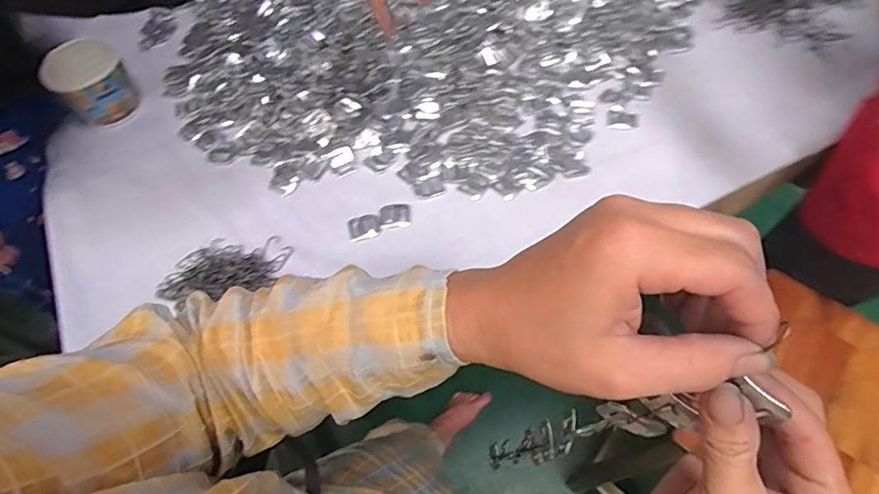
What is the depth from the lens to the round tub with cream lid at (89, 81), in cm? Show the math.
Edge pixels: (54, 48), (131, 113)
Actual size parallel to the image plane ≈ 12.9 cm
Apparent size = √((131 - 54)² + (113 - 48)²) = 101 px
Focal length ≈ 520 px
Distance = focal length · actual size / apparent size = 520 · 12.9 / 101 = 66.4 cm
